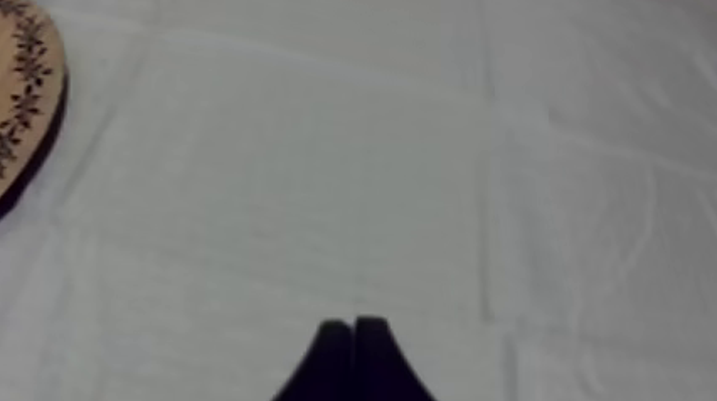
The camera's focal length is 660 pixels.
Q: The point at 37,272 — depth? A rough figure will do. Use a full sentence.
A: From where the picture was taken, the point at 37,272 is about 278 millimeters away.
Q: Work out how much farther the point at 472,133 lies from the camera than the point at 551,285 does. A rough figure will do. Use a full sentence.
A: The depth of the point at 472,133 minus the depth of the point at 551,285 comes out to 67 millimeters.
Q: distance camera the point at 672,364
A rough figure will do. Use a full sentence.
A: Relative to the camera, the point at 672,364 sits at a depth of 331 millimeters.
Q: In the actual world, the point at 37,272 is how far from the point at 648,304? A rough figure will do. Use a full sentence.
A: The point at 37,272 and the point at 648,304 are 330 millimeters apart.
